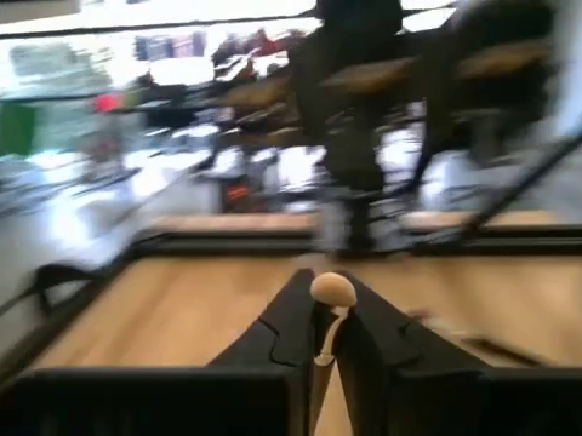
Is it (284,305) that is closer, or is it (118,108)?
(284,305)

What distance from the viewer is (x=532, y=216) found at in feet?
2.208

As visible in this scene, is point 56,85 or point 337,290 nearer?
point 337,290

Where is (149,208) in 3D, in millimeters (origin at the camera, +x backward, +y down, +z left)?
(-3426, -79, 1236)

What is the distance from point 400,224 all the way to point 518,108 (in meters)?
0.422

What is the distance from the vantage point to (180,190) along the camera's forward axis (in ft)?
12.593

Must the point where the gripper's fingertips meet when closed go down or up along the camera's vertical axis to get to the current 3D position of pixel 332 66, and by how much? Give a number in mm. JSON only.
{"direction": "up", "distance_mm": 105}

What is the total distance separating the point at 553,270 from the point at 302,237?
358mm

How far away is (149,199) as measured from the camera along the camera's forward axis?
3648 millimetres

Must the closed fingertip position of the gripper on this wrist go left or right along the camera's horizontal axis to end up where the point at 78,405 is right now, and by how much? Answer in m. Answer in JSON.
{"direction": "left", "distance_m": 0.029}

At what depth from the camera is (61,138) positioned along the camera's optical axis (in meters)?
3.753

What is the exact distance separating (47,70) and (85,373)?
4459 mm

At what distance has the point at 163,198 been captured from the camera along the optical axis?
3644 millimetres

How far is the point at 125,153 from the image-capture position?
3798 millimetres

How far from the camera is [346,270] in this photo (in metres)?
0.562

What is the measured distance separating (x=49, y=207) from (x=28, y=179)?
0.441 m

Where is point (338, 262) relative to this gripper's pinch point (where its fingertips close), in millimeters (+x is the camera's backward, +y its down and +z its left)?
(-477, 46, -62)

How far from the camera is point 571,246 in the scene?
566 mm

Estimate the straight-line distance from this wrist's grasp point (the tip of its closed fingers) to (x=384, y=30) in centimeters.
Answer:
15.8

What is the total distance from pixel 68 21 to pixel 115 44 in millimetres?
549

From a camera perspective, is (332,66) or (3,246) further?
(3,246)

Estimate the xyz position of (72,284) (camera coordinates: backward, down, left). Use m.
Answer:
(-0.525, 0.089, 0.296)

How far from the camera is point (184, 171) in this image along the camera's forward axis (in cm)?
379.8

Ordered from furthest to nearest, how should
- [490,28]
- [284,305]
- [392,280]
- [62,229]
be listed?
[62,229] → [392,280] → [490,28] → [284,305]

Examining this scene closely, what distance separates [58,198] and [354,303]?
4.270 meters

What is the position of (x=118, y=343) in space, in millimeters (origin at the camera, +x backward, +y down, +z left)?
(-433, 140, 193)

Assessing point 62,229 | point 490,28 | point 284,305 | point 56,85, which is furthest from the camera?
point 56,85
